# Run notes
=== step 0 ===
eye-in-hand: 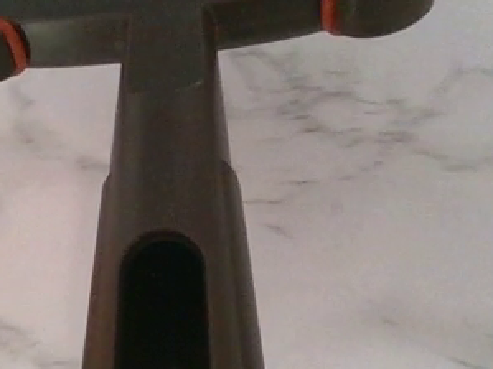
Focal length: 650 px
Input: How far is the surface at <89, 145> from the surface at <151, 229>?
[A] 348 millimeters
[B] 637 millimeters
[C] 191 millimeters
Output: C
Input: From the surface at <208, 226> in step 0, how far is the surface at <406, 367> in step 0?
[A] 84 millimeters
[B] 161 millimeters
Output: B
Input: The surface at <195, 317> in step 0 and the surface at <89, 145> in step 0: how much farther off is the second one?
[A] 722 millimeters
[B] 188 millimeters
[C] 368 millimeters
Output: B
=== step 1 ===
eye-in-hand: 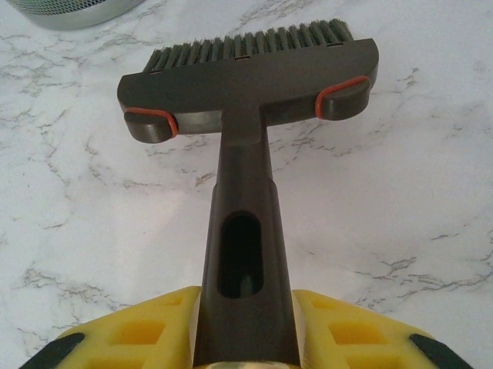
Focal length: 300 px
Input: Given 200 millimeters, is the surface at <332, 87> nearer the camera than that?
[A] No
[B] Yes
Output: B
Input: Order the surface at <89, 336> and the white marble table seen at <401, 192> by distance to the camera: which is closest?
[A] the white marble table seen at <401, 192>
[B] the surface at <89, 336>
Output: B
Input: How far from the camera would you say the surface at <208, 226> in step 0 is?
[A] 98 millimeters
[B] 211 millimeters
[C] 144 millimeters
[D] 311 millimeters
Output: A
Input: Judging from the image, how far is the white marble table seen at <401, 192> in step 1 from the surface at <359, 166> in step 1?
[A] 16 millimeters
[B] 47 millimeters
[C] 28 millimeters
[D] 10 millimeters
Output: C
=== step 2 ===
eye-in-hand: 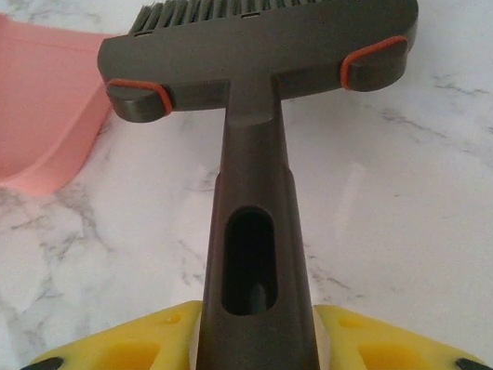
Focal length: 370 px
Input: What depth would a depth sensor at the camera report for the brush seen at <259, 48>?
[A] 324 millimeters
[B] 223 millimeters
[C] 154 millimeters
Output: C
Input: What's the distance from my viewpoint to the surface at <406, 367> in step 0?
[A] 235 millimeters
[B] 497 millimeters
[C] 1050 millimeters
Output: A
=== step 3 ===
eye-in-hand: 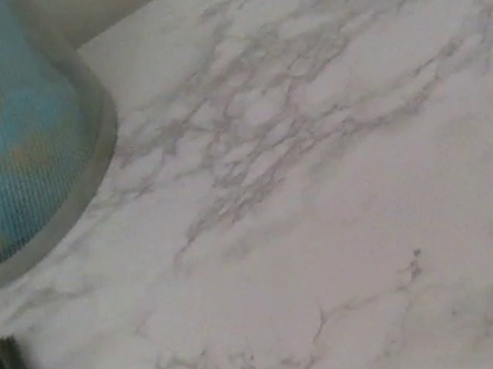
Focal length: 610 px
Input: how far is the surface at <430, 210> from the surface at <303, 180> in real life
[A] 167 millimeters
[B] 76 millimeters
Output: B
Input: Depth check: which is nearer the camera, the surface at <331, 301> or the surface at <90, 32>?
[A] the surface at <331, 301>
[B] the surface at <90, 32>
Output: A
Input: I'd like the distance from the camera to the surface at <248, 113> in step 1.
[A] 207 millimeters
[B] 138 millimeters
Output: B
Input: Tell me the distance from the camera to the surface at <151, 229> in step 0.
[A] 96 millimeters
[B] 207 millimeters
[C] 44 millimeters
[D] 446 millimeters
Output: A
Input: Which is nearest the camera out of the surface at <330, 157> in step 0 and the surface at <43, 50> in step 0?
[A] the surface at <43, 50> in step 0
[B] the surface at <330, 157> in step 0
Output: A
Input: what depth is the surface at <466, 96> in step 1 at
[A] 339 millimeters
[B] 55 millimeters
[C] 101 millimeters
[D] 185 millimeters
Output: D
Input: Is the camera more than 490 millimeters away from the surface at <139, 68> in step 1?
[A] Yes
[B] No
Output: B
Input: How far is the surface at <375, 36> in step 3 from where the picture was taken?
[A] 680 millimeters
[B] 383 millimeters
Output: B
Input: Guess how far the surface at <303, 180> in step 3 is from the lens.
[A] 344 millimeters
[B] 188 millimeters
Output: A
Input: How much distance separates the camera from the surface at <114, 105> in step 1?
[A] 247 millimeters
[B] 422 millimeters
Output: A
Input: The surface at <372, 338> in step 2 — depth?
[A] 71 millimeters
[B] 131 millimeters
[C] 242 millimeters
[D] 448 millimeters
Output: A
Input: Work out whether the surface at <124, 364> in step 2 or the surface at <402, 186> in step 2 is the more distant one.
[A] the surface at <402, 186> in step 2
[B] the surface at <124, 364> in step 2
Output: A
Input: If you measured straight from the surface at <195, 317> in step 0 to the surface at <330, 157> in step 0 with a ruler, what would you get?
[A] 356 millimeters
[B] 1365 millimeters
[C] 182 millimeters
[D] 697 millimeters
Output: C
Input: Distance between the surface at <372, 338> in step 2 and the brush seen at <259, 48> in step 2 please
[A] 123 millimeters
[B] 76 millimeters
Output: A
